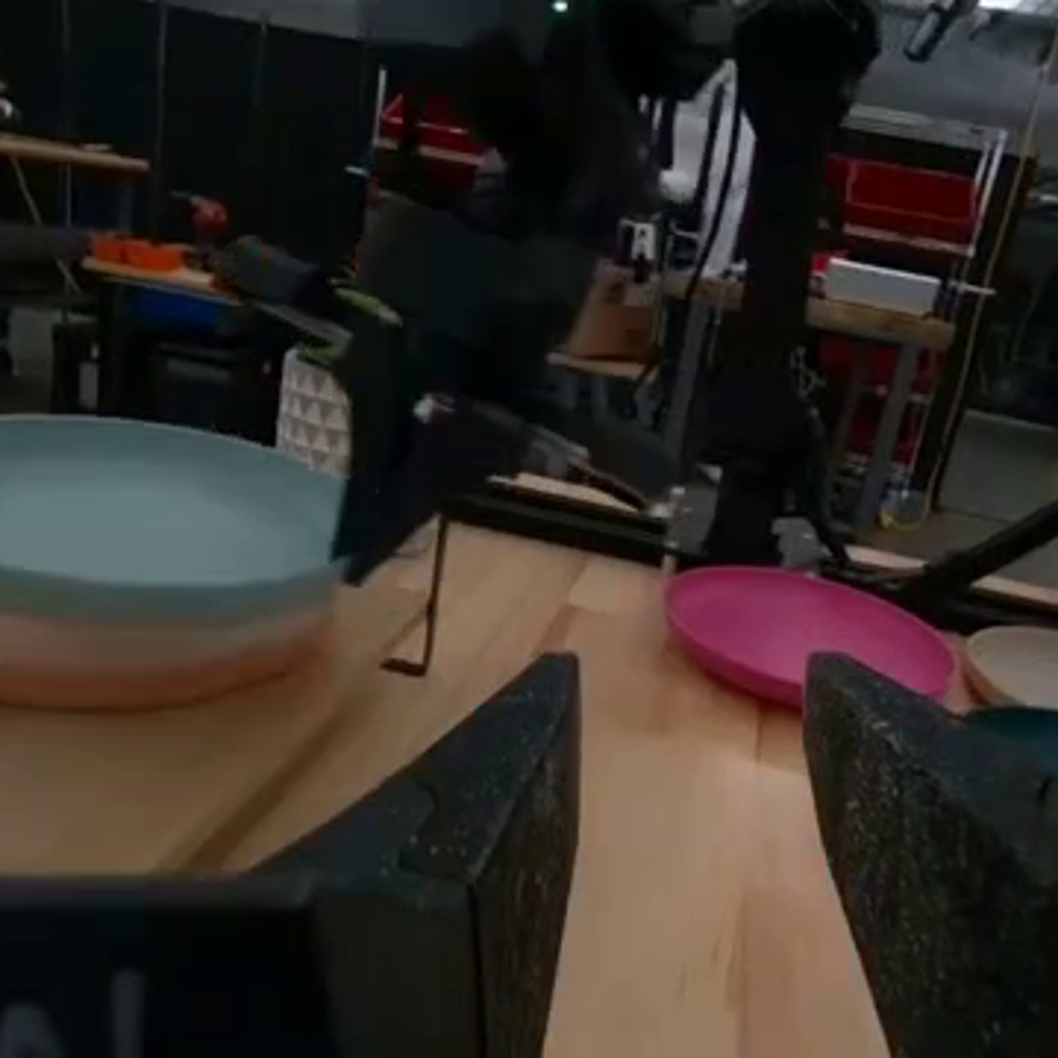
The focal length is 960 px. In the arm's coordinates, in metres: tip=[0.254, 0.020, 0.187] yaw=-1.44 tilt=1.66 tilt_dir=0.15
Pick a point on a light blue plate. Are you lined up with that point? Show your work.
Light blue plate: at (89, 501)
Going straight down, the gripper lands: below the picture
Error right in the picture ≈ -0.245 m
Error up in the picture ≈ 0.335 m
Picture right, in the arm's axes = (cos(yaw), sin(yaw)) = (cos(-1.44), sin(-1.44)) = (0.130, -0.991)
Picture up, in the arm's axes = (-sin(yaw), cos(yaw)) = (0.991, 0.130)
Move = error right × picture right + error up × picture up = -0.245 × (0.130, -0.991) + 0.335 × (0.991, 0.130) = (0.300, 0.286) m
Goal = tip + move = (0.254, 0.020) + (0.300, 0.286) = (0.554, 0.306) m
Distance to move = √(0.300² + 0.286²) = 0.414 m
Lined up (within 0.02 m)? 0.414 ≥ 0.02, so no
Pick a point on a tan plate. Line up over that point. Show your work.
Tan plate: at (42, 653)
Going straight down, the gripper lands: below the picture
Error right in the picture ≈ -0.195 m
Error up in the picture ≈ 0.212 m
Picture right, in the arm's axes = (cos(yaw), sin(yaw)) = (cos(-1.44), sin(-1.44)) = (0.130, -0.991)
Picture up, in the arm's axes = (-sin(yaw), cos(yaw)) = (0.991, 0.130)
Move = error right × picture right + error up × picture up = -0.195 × (0.130, -0.991) + 0.212 × (0.991, 0.130) = (0.185, 0.221) m
Goal = tip + move = (0.254, 0.020) + (0.185, 0.221) = (0.439, 0.241) m
Distance to move = √(0.185² + 0.221²) = 0.288 m
Lined up before moving (within 0.02 m)? 0.288 ≥ 0.02, so no
